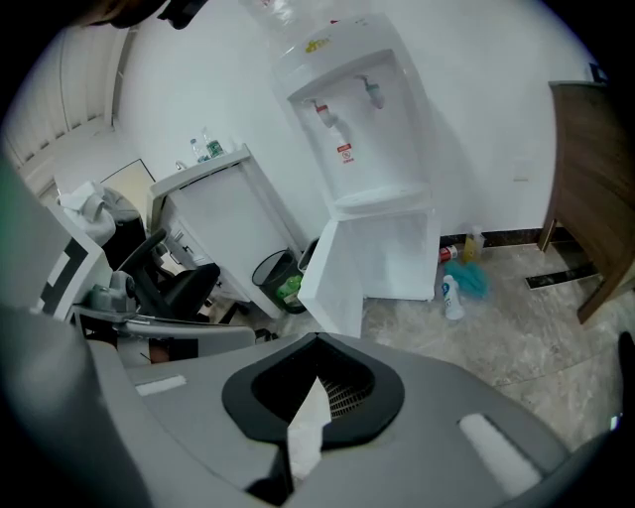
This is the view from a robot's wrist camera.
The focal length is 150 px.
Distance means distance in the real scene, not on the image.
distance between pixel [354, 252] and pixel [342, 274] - 13.5 centimeters
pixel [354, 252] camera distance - 48.5 centimeters
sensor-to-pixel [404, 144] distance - 24.5 centimeters
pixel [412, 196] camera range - 27.4 centimeters
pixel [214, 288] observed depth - 75.9 centimeters
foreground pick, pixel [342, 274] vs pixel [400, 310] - Pixel [342, 274]
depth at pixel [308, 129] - 28.5 centimeters
